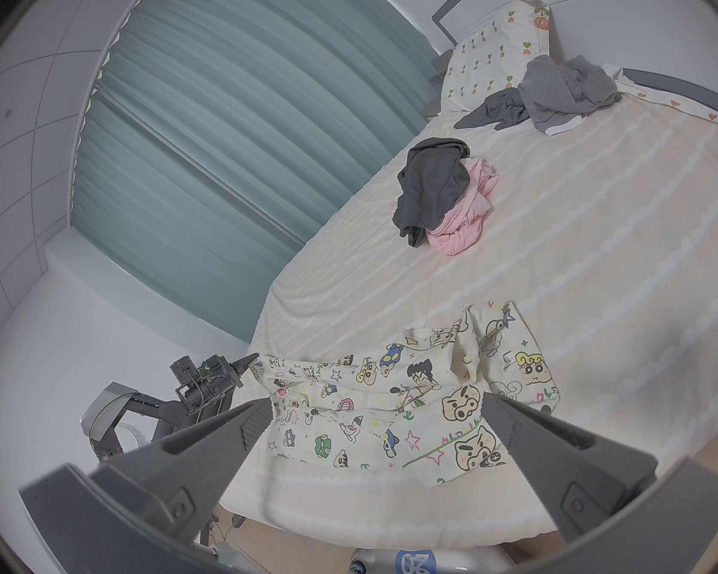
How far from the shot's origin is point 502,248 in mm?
322

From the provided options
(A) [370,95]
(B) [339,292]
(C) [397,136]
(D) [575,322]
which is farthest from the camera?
(C) [397,136]

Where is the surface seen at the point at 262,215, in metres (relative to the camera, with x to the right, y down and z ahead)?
(-0.766, -0.561, 1.648)

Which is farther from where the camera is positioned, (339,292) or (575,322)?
(339,292)

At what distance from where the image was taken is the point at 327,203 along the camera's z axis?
5.331 ft

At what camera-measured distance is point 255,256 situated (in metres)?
1.876

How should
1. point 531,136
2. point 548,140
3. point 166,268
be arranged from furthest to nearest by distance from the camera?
point 166,268 > point 531,136 > point 548,140

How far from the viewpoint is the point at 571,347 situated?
0.181m

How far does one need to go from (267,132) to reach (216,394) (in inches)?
61.71

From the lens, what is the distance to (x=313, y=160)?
1.420 meters

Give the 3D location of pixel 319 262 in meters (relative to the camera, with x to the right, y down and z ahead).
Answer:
(-0.186, -0.117, 1.051)

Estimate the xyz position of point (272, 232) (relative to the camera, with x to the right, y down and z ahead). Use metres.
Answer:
(-0.712, -0.445, 1.744)

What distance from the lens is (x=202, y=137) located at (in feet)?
4.005

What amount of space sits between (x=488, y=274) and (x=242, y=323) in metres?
2.653

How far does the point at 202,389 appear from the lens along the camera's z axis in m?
0.396

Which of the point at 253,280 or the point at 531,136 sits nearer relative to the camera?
the point at 531,136

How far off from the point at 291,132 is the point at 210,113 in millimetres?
614

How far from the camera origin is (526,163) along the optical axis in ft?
1.198

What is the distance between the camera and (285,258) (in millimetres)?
1911

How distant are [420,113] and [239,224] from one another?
1.618 meters

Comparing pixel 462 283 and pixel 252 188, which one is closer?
pixel 462 283

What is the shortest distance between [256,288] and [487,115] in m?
2.194

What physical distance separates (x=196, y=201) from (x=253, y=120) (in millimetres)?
799
